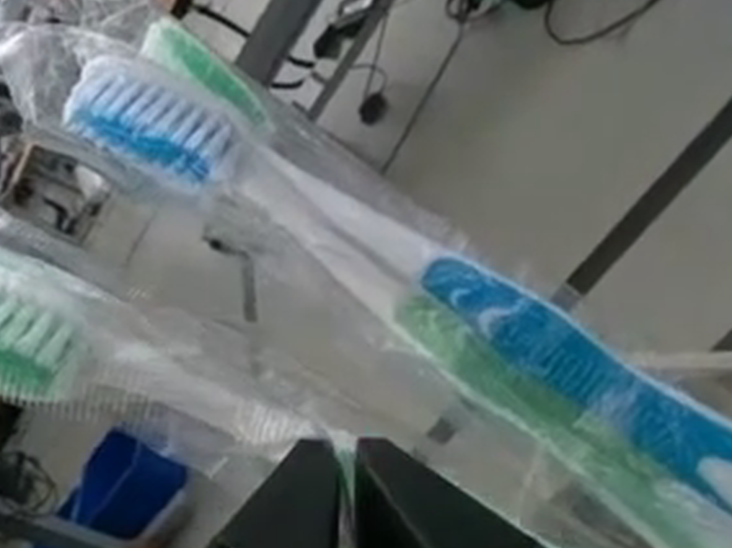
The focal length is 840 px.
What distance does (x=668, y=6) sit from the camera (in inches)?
70.58

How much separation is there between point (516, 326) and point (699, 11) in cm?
175.6

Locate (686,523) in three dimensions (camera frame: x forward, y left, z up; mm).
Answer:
(121, -44, -35)

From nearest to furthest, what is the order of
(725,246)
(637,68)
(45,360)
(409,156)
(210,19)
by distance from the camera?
(45,360) < (725,246) < (637,68) < (409,156) < (210,19)

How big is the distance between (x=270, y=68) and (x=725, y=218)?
51.88 inches

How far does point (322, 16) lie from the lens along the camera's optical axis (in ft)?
8.809

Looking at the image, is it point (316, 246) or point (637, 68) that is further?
point (637, 68)

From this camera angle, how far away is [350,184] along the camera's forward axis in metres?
0.134

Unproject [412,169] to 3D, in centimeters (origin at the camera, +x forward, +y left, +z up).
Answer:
(241.8, -11.9, 29.2)

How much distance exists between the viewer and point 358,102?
299.4 centimetres

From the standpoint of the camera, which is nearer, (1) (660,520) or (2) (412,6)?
(1) (660,520)

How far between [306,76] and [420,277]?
108.12 inches

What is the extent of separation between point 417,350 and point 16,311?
59 millimetres

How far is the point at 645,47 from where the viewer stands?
179.4cm

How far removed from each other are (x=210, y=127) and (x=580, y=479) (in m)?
0.075

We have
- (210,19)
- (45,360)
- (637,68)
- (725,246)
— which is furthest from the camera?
(210,19)

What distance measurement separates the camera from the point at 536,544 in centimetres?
7.5

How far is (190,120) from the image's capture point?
0.418 feet

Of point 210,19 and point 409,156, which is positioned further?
point 210,19

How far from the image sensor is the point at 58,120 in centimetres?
12.5

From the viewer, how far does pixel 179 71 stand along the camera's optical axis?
0.131 m

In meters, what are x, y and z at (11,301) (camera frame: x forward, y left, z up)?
(0.115, 0.051, -0.004)

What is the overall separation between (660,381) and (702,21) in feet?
5.667
